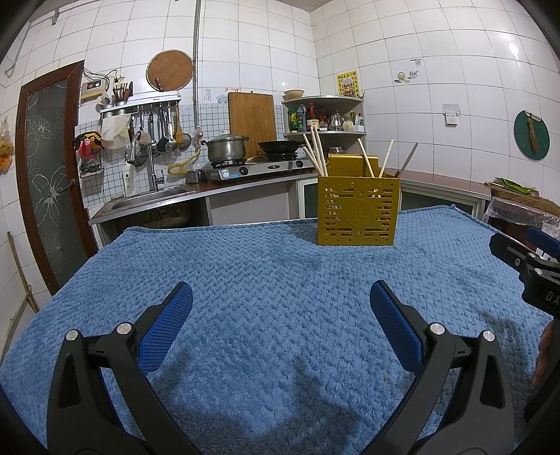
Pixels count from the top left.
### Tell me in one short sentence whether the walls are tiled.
Yes, the walls are covered in tiles.

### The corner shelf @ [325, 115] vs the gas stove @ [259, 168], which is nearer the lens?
The gas stove

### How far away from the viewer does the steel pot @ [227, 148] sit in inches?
48.5 inches

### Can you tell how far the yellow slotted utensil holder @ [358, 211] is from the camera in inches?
14.7 inches

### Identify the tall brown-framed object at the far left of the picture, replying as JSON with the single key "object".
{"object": "door"}

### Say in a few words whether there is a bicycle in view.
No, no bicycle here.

